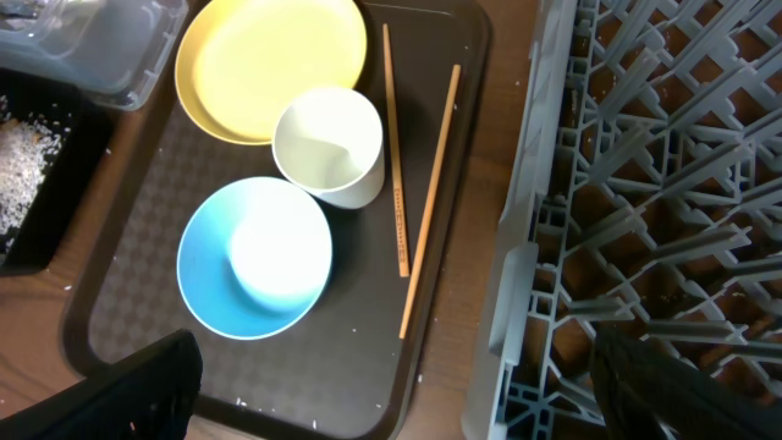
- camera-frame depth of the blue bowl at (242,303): 322 millimetres
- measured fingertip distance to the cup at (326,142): 259 millimetres
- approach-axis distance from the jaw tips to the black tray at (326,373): 158 millimetres
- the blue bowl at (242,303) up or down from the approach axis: Down
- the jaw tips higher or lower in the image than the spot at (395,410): Higher
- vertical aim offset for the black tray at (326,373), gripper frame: Down by 166 millimetres
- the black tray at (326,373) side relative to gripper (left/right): Left
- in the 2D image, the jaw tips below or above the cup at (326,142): Below
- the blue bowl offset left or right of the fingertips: Left by 119 millimetres
